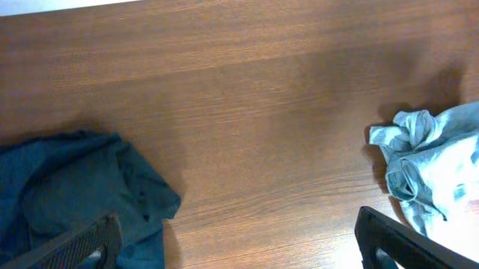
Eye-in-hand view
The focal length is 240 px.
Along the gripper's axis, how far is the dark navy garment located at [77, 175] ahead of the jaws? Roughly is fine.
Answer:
20 cm.
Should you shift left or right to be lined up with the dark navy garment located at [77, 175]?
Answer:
Left.
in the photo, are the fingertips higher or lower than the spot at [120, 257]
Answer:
Higher.
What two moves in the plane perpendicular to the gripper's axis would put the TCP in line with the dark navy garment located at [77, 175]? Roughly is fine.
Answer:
22 cm left / 12 cm down.
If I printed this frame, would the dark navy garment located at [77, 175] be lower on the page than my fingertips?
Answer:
No.
